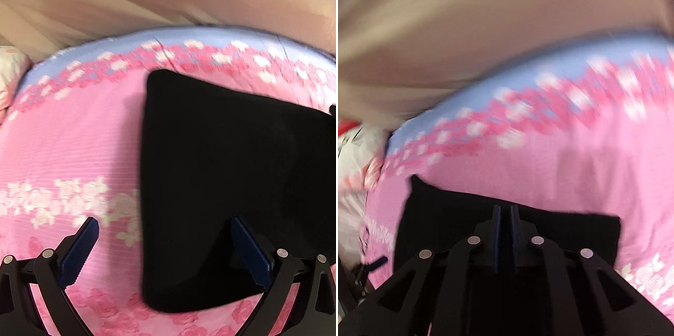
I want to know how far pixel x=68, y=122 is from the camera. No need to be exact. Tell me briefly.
Somewhere near 0.22 meters.

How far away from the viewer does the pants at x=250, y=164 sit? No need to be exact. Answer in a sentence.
I'd estimate 0.12 meters.

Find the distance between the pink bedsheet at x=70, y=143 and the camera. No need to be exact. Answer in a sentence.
It's 0.21 meters away.

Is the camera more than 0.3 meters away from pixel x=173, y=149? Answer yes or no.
No.

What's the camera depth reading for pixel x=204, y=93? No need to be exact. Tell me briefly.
About 0.14 meters from the camera.

